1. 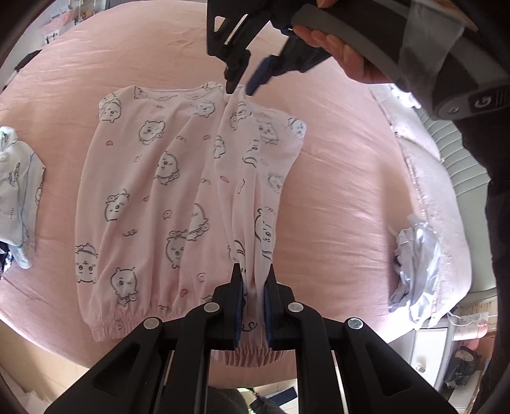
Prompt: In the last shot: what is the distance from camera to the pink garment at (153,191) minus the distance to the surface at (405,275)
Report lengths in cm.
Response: -10.0

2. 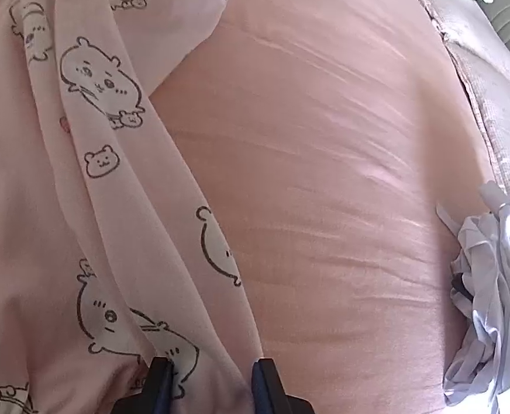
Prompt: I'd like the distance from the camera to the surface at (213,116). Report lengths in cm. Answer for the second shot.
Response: 19.2

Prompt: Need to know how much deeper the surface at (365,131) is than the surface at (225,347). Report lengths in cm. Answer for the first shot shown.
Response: 35.1

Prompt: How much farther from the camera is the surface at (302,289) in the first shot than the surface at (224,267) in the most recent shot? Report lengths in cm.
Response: 9.6

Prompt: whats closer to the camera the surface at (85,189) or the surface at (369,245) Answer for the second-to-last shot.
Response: surface at (85,189)

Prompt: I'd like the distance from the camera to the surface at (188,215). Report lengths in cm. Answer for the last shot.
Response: 12.9

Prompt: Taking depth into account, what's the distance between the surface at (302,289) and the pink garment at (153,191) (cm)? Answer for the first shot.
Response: 20.0

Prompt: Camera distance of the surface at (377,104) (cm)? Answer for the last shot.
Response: 29.7

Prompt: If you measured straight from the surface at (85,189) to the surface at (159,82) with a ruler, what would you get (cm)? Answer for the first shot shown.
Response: 20.6

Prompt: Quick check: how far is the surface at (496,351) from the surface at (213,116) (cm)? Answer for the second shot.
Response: 24.7

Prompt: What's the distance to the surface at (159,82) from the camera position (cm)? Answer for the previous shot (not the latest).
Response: 23.7

